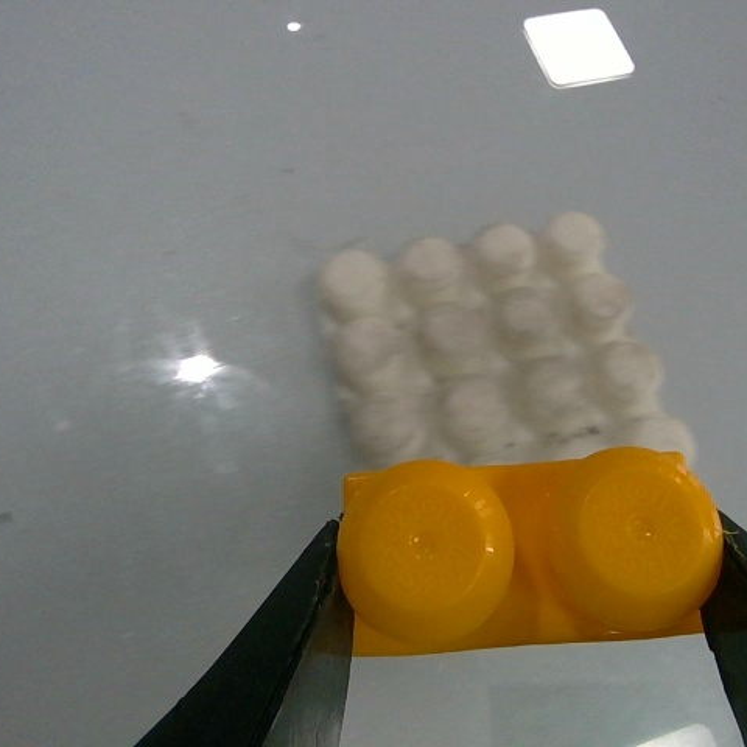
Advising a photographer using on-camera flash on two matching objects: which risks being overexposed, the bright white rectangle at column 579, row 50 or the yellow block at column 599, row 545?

the yellow block

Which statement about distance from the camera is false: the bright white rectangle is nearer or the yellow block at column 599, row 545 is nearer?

the bright white rectangle is nearer

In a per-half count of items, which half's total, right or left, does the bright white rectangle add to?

right

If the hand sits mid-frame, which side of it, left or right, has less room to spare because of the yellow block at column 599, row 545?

right

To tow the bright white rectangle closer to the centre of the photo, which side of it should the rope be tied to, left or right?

left

